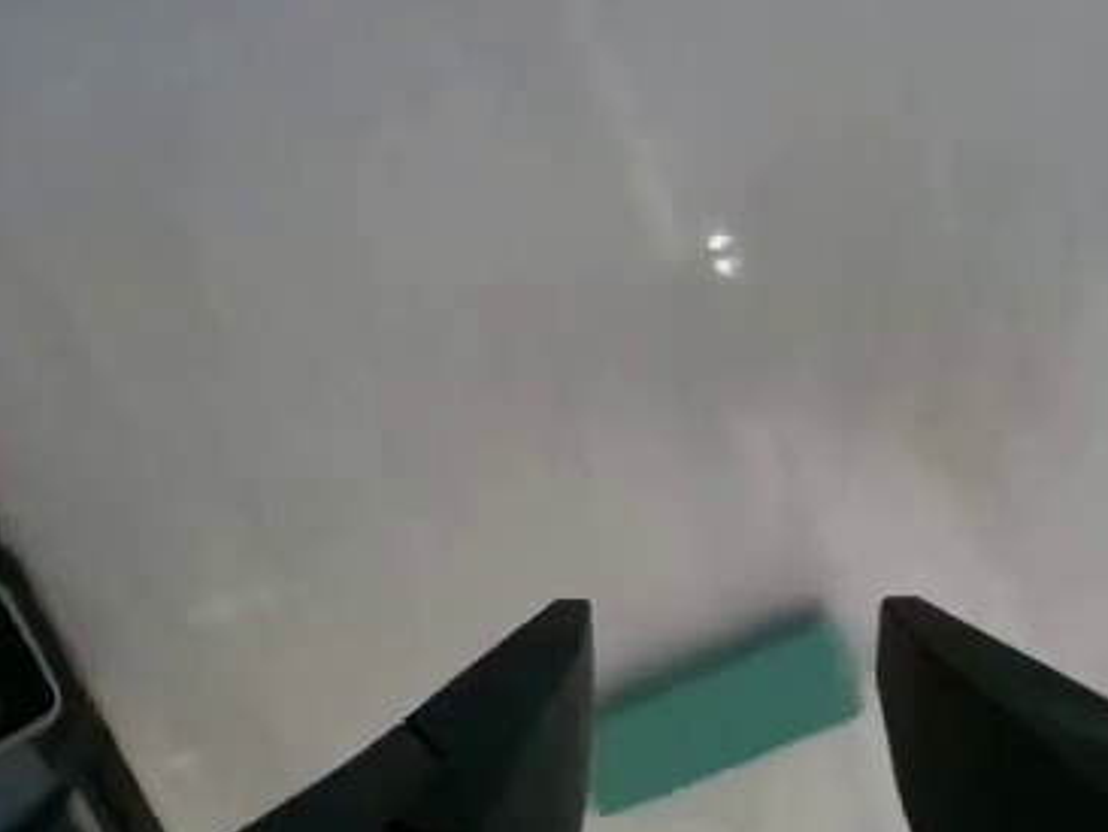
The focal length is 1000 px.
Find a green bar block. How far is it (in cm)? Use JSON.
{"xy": [728, 712], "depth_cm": 24.4}
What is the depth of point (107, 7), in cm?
24.4
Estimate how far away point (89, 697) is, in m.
0.294
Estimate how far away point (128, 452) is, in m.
0.273
